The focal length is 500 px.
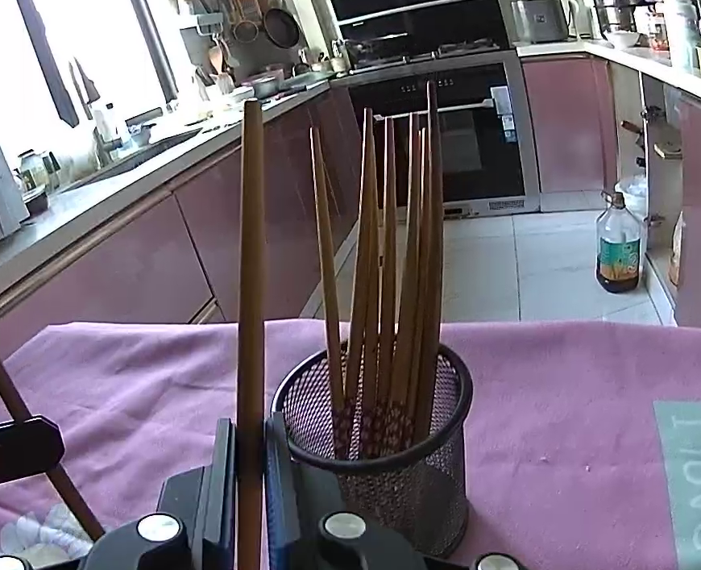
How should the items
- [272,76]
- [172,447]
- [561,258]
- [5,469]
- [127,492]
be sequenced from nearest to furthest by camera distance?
1. [5,469]
2. [127,492]
3. [172,447]
4. [561,258]
5. [272,76]

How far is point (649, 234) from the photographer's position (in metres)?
1.47

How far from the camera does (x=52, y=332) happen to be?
0.51 m

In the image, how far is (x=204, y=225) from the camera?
46.35 inches

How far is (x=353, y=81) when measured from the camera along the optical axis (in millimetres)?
2124

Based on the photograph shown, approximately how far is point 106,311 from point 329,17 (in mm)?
2236

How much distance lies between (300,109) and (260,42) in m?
0.87

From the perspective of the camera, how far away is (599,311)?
1488mm

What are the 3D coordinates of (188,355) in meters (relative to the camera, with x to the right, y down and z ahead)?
(-0.142, 0.062, 0.417)

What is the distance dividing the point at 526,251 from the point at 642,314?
24.48 inches

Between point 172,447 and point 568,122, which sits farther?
point 568,122

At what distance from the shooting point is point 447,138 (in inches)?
85.41

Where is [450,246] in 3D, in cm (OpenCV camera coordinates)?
(44.1, -16.8, 212.8)

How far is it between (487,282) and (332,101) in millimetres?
1074

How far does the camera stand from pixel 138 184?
3.119ft

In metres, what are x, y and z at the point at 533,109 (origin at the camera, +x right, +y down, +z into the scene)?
(0.835, -0.761, 1.982)

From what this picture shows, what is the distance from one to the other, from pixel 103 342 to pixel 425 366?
387 mm

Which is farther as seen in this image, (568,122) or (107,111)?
(568,122)

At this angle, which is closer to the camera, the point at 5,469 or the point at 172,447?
the point at 5,469

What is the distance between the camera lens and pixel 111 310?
85.3 cm

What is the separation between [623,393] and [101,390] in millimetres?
425

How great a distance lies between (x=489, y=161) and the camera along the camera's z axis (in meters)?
2.17

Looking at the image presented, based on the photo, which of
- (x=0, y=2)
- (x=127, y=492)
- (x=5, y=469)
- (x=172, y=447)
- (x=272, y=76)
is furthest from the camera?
(x=272, y=76)
